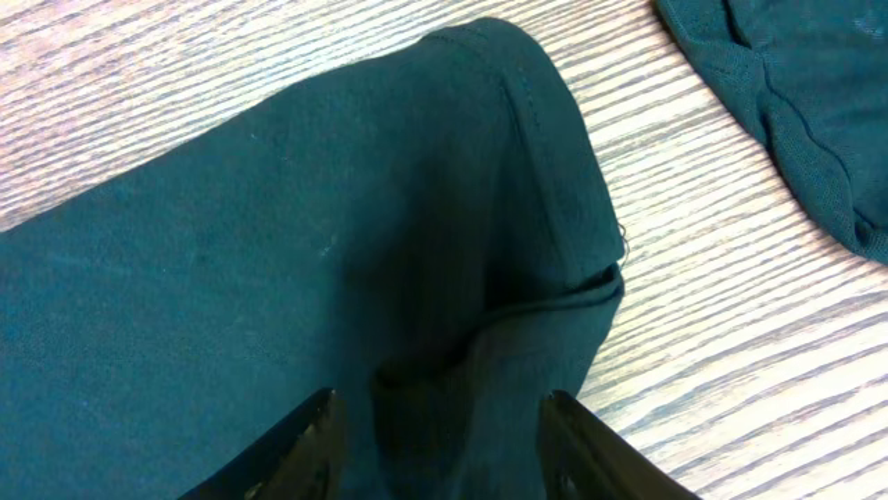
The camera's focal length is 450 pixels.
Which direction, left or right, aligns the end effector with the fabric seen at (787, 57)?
right

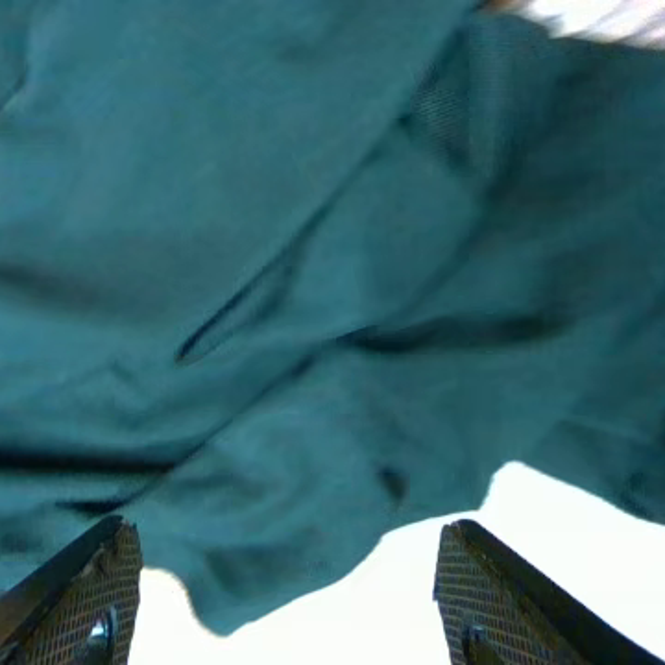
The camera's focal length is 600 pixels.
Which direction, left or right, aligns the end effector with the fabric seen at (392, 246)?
right

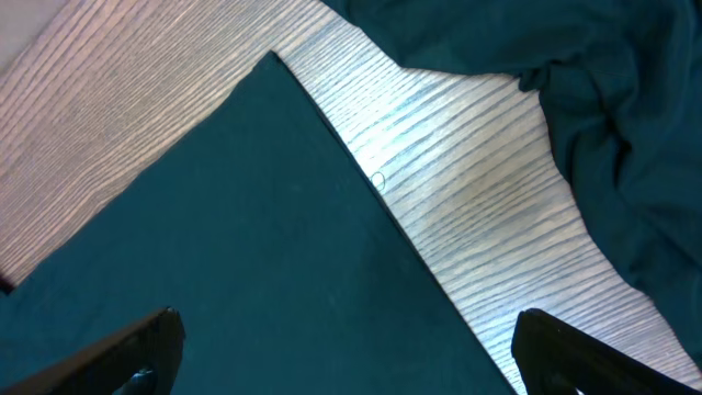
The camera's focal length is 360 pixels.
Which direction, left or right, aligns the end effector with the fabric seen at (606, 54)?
right

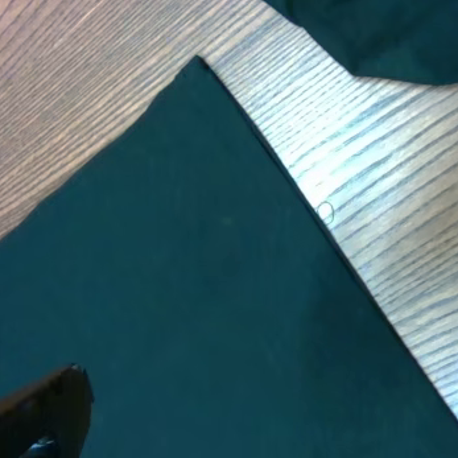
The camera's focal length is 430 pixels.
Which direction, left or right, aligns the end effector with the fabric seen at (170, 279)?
left

